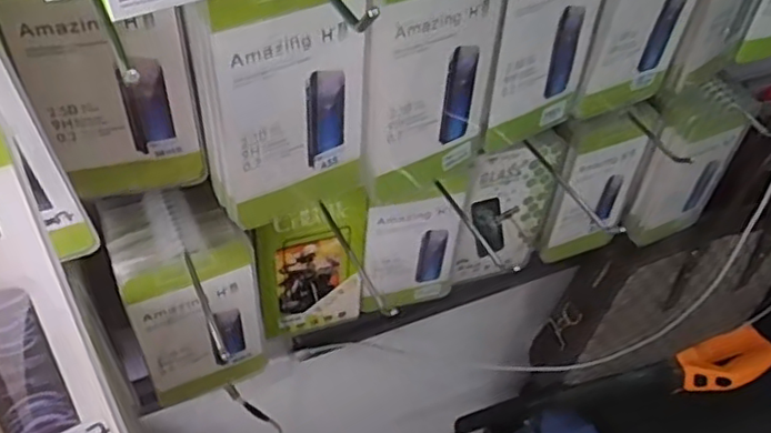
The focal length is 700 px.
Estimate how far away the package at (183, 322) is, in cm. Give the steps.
Edges: (157, 254), (207, 392)
Real size ≈ 11.0 cm
Apparent size = √((207 - 157)² + (392 - 254)²) = 147 px
Depth = focal length × real size / apparent size = 700 × 11.0 / 147 = 52.4 cm
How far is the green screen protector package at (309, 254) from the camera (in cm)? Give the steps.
Edges: (363, 190), (268, 337)
Real size ≈ 14.5 cm
Apparent size = √((363 - 268)² + (337 - 190)²) = 175 px
Depth = focal length × real size / apparent size = 700 × 14.5 / 175 = 58.0 cm
